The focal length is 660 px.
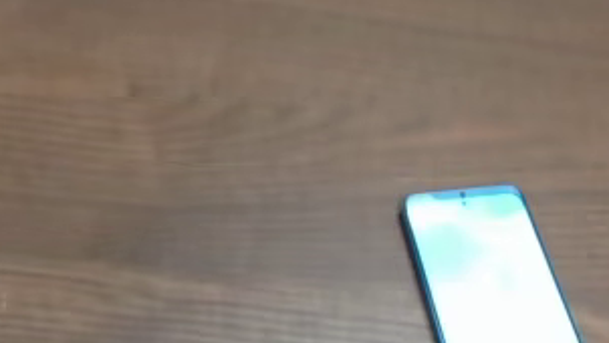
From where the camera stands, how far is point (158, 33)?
424 millimetres

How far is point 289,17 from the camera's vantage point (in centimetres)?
44.9

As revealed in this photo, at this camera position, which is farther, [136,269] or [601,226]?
[601,226]

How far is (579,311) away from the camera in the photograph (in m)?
0.351

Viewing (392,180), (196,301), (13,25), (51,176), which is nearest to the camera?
(196,301)

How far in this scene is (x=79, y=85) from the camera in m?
0.392

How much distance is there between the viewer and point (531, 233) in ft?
1.198

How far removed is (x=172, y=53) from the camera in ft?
1.363

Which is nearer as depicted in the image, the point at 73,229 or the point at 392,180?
the point at 73,229

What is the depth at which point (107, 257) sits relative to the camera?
0.333 metres

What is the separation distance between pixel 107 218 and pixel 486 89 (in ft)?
0.835

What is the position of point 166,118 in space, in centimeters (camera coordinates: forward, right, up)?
(38.7, -8.0, 3.1)

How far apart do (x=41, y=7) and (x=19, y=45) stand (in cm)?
3.5

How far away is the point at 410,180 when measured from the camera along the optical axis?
38.6 centimetres

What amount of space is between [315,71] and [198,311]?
17.7 centimetres

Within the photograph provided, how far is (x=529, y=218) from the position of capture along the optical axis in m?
0.370

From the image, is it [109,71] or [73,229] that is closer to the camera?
[73,229]

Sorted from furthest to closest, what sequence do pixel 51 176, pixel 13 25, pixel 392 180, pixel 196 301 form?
pixel 13 25 → pixel 392 180 → pixel 51 176 → pixel 196 301

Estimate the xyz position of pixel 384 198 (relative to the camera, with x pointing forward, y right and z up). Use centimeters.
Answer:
(37.6, 4.6, -1.6)

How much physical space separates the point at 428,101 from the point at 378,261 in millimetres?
123

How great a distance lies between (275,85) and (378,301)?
152 millimetres

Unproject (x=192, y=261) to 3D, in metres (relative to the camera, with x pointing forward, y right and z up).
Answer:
(0.339, -0.057, -0.047)

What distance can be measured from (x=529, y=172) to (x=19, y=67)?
12.32 inches
